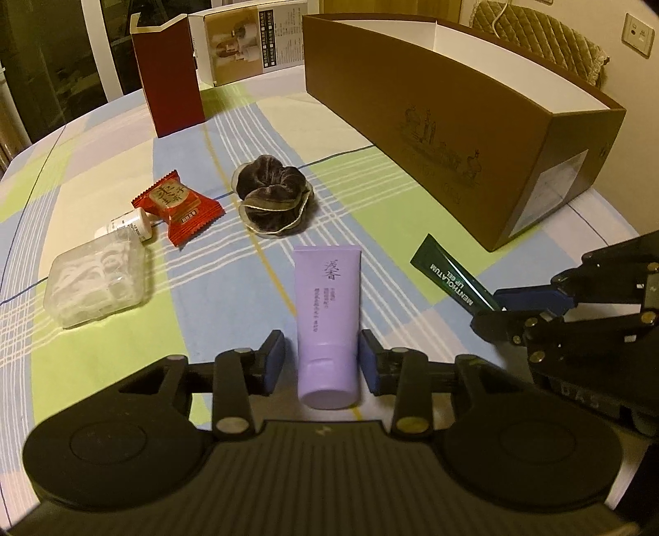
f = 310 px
Prompt: Suppose the frame gets spun around a half turn. Would the small white bottle located at (138,220) then be to the right or left of the purple tube?
Response: Right

Prompt: Which edge should a side-to-side scan start from, left or right, if the small white bottle located at (138,220) is meant to come after the purple tube?
Response: Right

Prompt: With the camera turning leftward, would whatever is at the centre of the current view leave the shot later or earlier than the red snack packet located at (186,211)?
Response: Earlier

